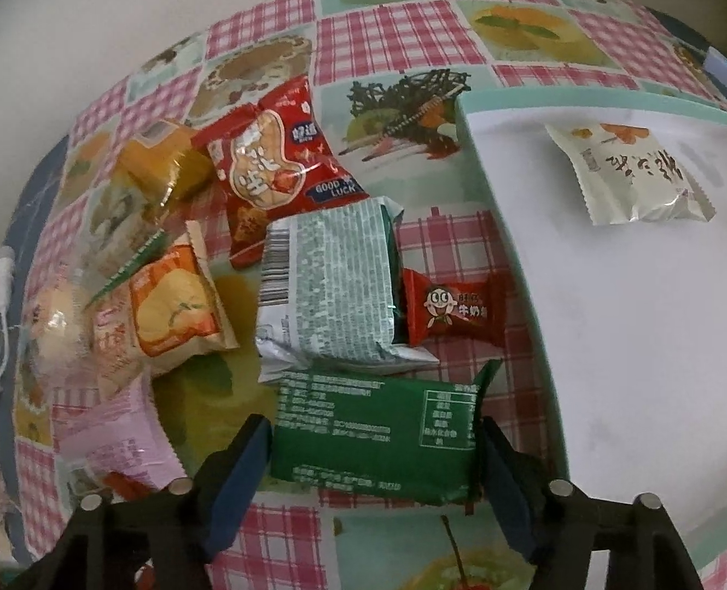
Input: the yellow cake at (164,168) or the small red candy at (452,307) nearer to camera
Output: small red candy
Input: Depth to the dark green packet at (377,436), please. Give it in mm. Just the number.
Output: 100
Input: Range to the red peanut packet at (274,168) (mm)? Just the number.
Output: 140
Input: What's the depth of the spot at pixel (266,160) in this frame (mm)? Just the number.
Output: 138
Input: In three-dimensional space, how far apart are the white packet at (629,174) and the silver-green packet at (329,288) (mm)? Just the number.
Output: 146
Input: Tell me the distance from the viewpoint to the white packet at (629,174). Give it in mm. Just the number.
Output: 113
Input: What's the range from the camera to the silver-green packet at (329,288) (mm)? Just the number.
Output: 117
